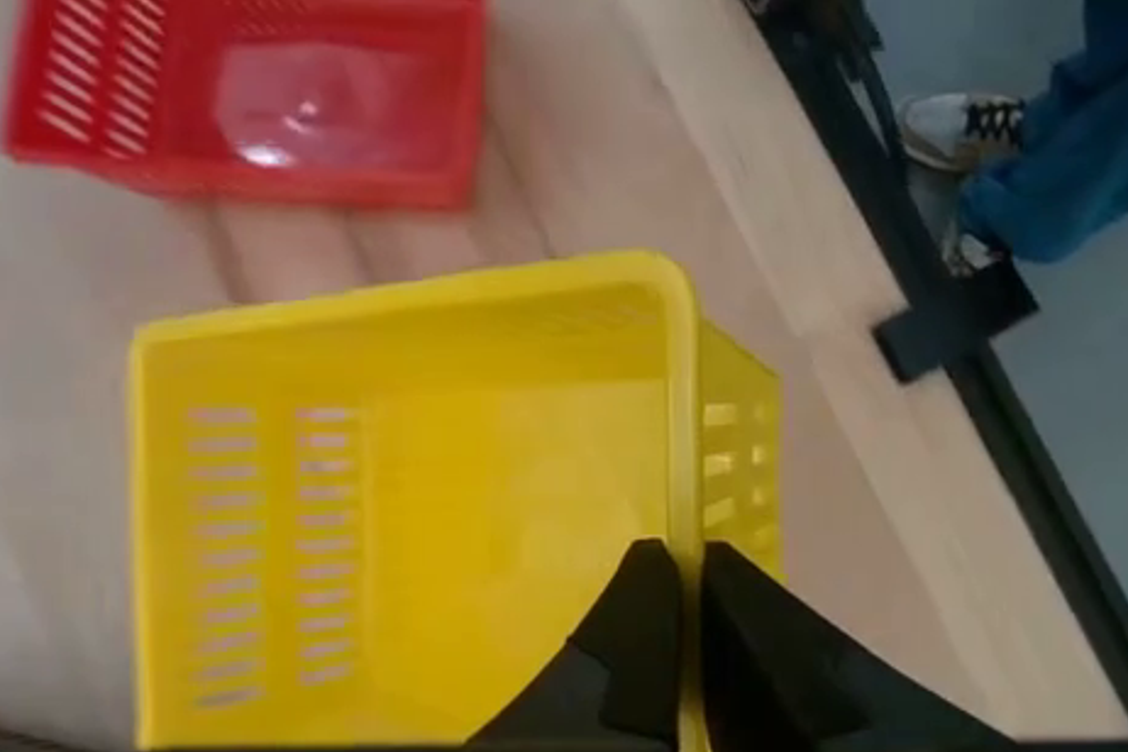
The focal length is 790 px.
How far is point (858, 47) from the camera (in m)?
0.28
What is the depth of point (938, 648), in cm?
27.9
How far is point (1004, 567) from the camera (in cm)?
28.1
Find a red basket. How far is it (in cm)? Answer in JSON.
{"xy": [262, 94], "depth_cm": 30.6}
